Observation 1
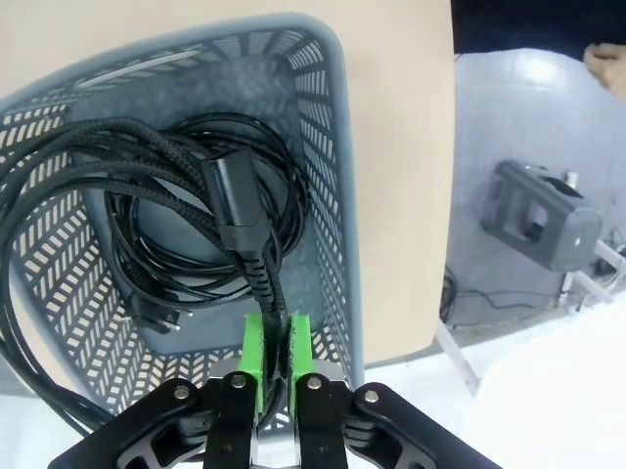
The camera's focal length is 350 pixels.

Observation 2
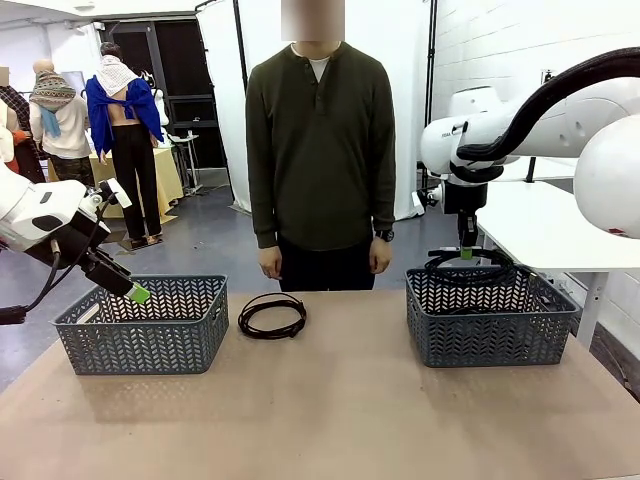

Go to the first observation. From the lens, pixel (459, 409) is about 1319 millimeters away.
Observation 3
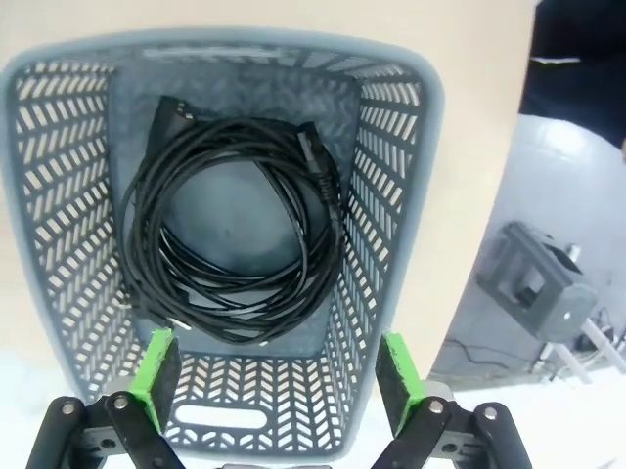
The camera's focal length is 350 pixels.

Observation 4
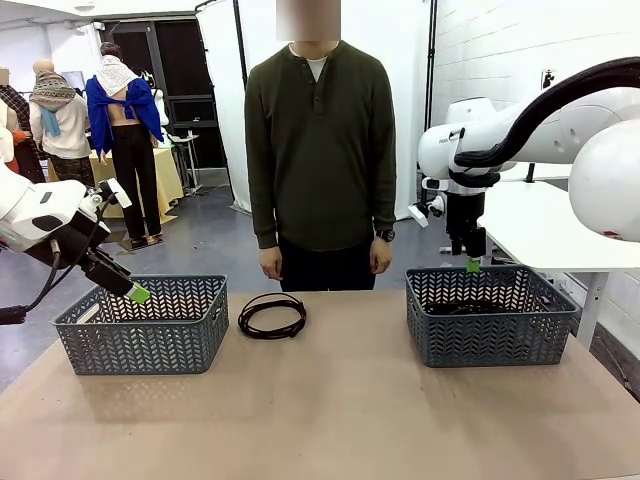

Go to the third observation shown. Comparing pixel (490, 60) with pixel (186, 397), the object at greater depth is pixel (186, 397).
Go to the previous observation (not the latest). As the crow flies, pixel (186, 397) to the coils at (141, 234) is 164 millimeters.
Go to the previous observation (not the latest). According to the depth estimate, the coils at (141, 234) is 242 millimeters from the camera.
